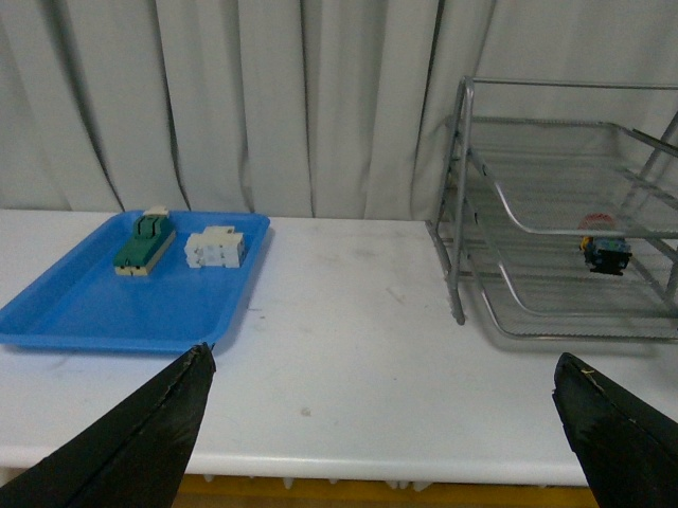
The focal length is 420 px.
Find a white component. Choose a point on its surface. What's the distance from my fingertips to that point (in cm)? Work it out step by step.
Where the fingertips would meet: at (375, 349), depth ≈ 10.2 cm
White component: at (215, 249), depth ≈ 58.9 cm
Forward = object depth - fingertip depth = 58.9 - 10.2 = 48.7 cm
Right of the fingertips ≈ -18.0 cm
Down from the fingertips ≈ -3.7 cm
Total distance = sqrt(forward^2 + right^2 + down^2) = sqrt(48.7^2 + (-18.0)^2 + (-3.7)^2) = 52.1 cm
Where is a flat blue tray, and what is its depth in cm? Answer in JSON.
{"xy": [105, 307], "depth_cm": 53.1}
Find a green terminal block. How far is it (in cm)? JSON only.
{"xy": [143, 247], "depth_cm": 59.9}
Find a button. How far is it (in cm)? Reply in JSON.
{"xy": [605, 255], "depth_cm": 52.2}
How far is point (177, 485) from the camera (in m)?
0.085
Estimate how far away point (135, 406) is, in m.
0.075
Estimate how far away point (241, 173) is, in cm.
70.2
